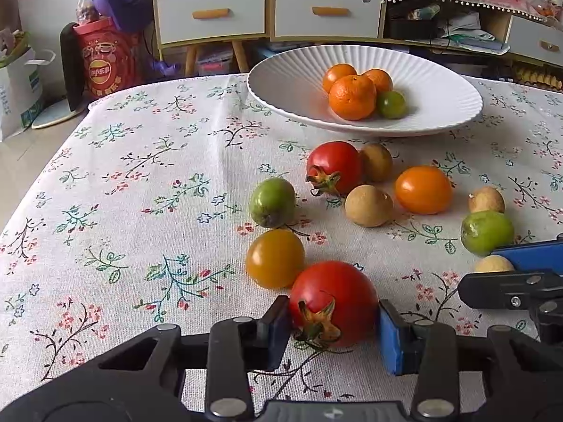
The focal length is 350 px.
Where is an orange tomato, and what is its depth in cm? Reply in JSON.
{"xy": [423, 190], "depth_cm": 21.5}
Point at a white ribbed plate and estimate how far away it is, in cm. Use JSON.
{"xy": [296, 90], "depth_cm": 31.1}
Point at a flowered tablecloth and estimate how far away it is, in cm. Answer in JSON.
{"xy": [154, 195], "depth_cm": 22.6}
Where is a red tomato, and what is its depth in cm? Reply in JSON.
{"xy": [333, 303], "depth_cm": 13.2}
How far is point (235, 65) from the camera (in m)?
1.145
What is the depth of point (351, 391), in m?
0.141
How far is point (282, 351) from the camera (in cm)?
11.8
